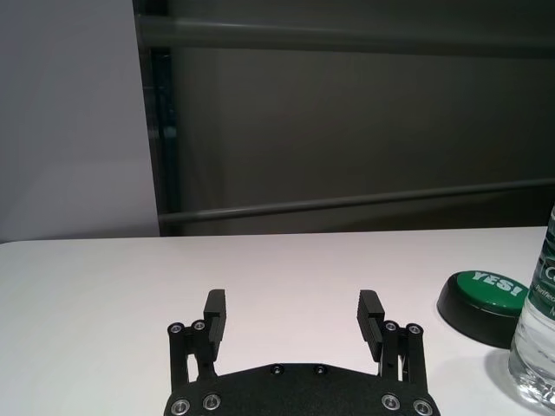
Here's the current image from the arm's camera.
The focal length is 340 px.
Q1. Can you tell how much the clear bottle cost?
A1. No, I can't tell its price from the photo.

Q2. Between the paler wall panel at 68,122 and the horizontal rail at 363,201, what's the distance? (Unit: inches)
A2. approx. 22.3 in

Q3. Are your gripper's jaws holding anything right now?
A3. No, they're empty.

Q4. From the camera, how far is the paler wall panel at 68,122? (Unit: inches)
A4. approx. 17.8 in

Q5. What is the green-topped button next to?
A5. It is next to a clear bottle on the white table.

